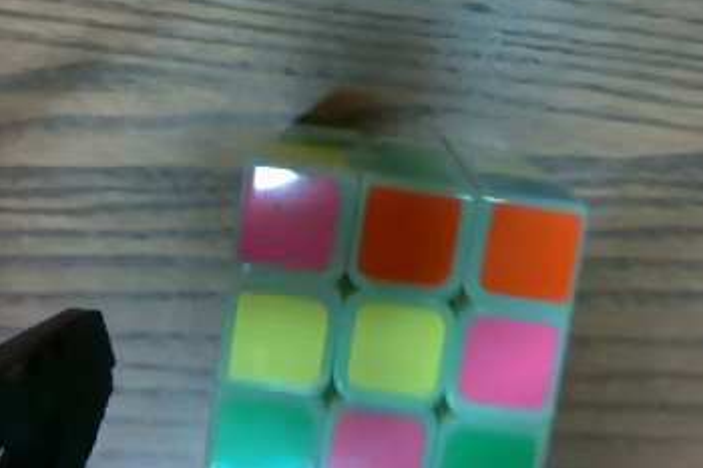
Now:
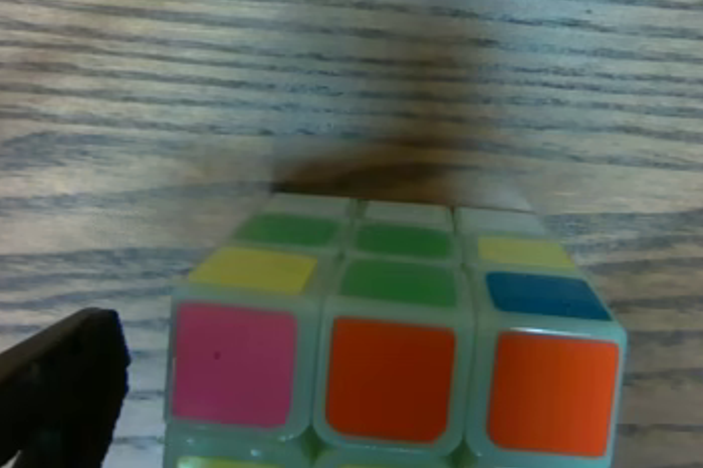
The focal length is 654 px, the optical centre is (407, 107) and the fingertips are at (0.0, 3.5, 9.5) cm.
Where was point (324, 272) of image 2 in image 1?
[357, 159]
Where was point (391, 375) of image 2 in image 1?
[410, 233]
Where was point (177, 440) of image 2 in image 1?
[242, 280]
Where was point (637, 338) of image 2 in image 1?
[590, 263]
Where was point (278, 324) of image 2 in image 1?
[327, 189]
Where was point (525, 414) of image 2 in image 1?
[509, 267]
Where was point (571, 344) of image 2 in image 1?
[547, 213]
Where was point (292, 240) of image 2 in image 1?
[323, 144]
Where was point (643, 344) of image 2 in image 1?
[597, 267]
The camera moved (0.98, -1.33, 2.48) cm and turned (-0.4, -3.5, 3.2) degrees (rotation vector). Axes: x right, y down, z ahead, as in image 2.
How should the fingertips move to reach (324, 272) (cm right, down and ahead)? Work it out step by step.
In image 1: (357, 159)
Lens distortion: small
Without the rotation = (357, 159) rotated by (0.4, 3.5, -3.2) degrees = (400, 156)
Shift in y = 156 - 272 = -116 px
Pixels from centre = 156 - 107 = 49 px
Depth = (focal length · move down - pixels from centre · move ahead) / shift = (654 · (-1.33) - 49 · 2.48) / (-116) = (-869.82 - 121.52) / (-116) = -991.34 / (-116) = 8.5 cm
Right of the camera = (x - centre x) · depth / focal length = (324 - 407) · 8.5 / 654 = -1.1 cm
Down from the camera = (y - centre y) · depth / focal length = (272 - 107) · 8.5 / 654 = 2.1 cm
Offset = (right, down, depth) - fingertips = (-1.1, 2.1, 8.5) - (0.0, 3.5, 9.5) = (-1.1, -1.4, -1.0) cm
Between the fingers? maybe
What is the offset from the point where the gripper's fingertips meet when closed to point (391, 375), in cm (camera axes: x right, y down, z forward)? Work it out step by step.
In image 1: (410, 233)
Lens distortion: small
Without the rotation = (410, 233) rotated by (0.4, 3.5, -3.2) degrees = (457, 227)
Shift in y = 227 - 375 = -148 px
Pixels from centre = 227 - 107 = 120 px
Depth = (focal length · move down - pixels from centre · move ahead) / shift = (654 · (-1.33) - 120 · 2.48) / (-148) = (-869.82 - 297.6) / (-148) = -1167.42 / (-148) = 7.9 cm
Right of the camera = (x - centre x) · depth / focal length = (391 - 407) · 7.9 / 654 = -0.2 cm
Down from the camera = (y - centre y) · depth / focal length = (375 - 107) · 7.9 / 654 = 3.2 cm
Offset = (right, down, depth) - fingertips = (-0.2, 3.2, 7.9) - (0.0, 3.5, 9.5) = (-0.2, -0.3, -1.6) cm
Between the fingers? yes
